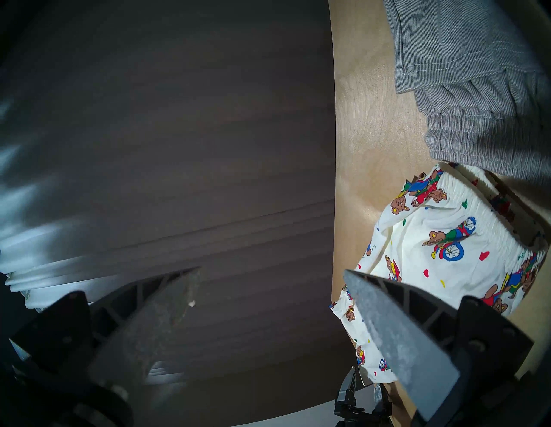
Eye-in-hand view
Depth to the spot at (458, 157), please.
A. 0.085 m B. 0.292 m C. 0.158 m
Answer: C
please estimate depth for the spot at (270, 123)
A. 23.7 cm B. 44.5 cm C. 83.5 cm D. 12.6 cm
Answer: C
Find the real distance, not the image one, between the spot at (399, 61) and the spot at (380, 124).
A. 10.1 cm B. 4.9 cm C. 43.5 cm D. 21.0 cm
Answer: A
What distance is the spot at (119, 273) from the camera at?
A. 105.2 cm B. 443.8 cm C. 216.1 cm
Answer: A
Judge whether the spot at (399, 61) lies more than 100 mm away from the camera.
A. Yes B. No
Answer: A
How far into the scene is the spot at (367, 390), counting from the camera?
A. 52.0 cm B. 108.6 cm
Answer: B
